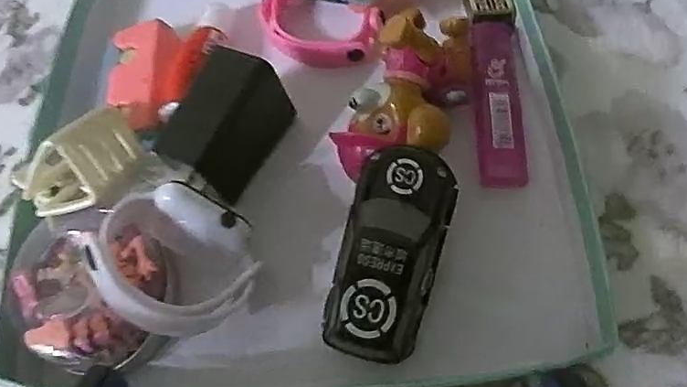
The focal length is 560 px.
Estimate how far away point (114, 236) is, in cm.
20.4
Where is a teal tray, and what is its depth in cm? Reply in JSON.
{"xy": [584, 211], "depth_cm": 18.4}
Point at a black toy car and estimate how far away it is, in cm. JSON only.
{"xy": [392, 252], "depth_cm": 17.2}
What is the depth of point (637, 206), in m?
0.203
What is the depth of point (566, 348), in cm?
18.5
